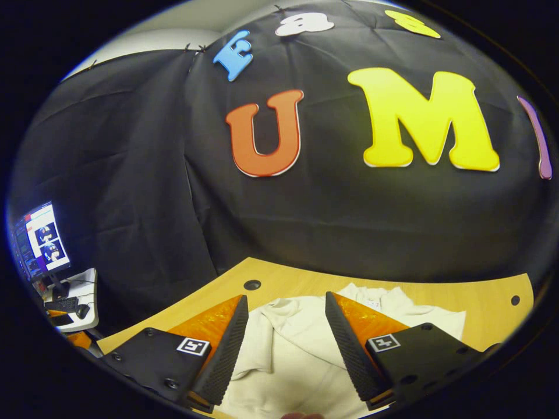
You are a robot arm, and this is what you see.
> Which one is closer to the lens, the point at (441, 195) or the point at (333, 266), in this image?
point at (441, 195)
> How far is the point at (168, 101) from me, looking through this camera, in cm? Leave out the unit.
63.5
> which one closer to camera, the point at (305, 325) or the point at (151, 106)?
point at (305, 325)
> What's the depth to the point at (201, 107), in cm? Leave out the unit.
66.0
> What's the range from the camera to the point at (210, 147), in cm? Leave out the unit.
68.6
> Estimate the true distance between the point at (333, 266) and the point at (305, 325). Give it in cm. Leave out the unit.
25.1
